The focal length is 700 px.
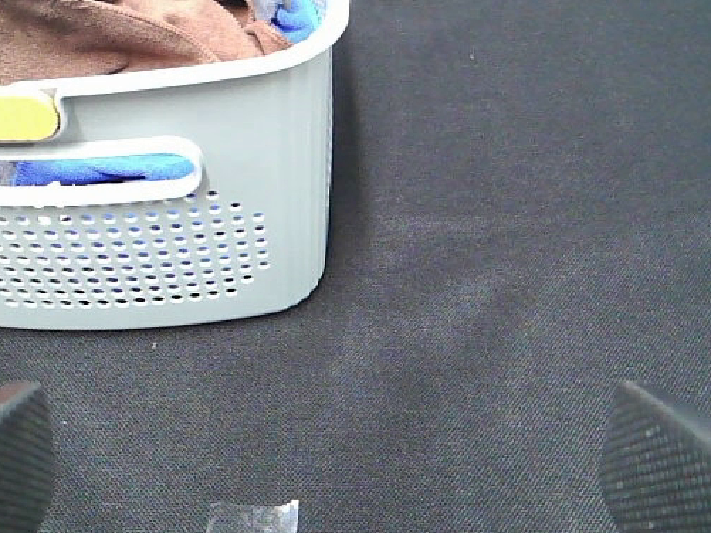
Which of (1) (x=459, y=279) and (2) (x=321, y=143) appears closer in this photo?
(2) (x=321, y=143)

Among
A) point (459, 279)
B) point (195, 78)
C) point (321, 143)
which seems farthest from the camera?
point (459, 279)

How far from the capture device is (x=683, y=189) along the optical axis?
500 millimetres

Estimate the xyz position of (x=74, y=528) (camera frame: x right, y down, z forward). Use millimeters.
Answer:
(-140, 130, 350)

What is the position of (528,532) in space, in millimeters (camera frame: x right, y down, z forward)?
(85, 130, 352)

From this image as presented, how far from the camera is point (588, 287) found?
0.446 meters

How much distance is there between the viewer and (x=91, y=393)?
15.64 inches

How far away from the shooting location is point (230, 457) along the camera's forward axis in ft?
1.228

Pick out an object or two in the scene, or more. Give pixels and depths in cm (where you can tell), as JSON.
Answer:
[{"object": "dark cloth-covered table", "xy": [561, 196], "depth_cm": 49.5}, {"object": "grey perforated basket", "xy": [121, 247], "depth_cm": 35.4}, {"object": "towel", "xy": [112, 3]}]

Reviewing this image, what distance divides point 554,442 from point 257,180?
20.9 centimetres

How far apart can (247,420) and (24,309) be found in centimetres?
14.3

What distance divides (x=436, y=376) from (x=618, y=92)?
1.001 feet

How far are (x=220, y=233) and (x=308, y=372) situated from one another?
102 millimetres

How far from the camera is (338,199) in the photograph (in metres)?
0.493

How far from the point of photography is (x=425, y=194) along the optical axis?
0.496 metres

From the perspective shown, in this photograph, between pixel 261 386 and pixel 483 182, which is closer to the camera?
pixel 261 386

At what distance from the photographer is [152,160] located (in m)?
0.331

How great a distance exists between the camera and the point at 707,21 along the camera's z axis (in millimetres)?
630
